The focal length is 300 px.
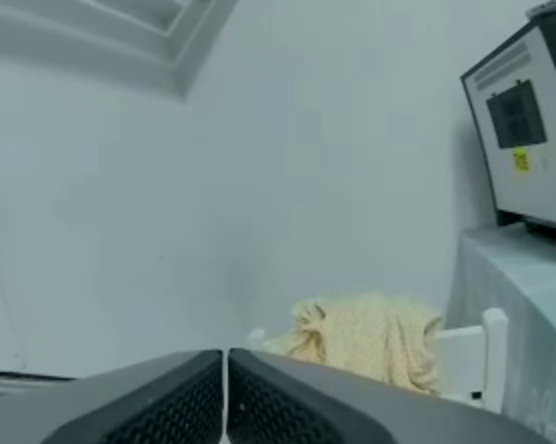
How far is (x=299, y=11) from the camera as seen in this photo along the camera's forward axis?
1.039m

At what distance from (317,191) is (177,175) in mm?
545

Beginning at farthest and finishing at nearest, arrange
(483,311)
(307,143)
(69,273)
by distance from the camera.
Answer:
(307,143), (483,311), (69,273)

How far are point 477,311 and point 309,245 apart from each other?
0.617 m

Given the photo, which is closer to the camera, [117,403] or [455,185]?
[117,403]

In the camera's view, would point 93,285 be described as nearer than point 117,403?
No

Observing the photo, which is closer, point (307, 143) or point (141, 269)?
point (141, 269)

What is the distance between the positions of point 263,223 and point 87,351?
793 mm

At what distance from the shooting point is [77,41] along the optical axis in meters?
0.781

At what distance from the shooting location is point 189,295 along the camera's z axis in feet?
3.404

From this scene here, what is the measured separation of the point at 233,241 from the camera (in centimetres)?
128.6

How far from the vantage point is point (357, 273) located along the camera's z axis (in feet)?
3.733

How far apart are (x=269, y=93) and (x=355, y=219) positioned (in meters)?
0.590

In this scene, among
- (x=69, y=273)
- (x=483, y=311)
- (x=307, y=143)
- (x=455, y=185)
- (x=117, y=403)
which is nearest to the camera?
(x=117, y=403)

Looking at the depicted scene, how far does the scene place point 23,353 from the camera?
45.6cm

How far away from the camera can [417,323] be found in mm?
344

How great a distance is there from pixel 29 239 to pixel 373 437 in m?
0.783

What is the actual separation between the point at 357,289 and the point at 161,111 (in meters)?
1.047

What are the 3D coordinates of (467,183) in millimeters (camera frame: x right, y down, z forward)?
(642, -123, 961)

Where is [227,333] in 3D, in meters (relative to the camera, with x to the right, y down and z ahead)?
(-0.199, 0.456, 1.186)

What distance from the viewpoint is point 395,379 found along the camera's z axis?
332 mm

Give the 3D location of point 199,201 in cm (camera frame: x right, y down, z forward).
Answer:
(-32.4, -8.6, 120.8)

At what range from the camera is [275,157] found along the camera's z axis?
117.5 centimetres
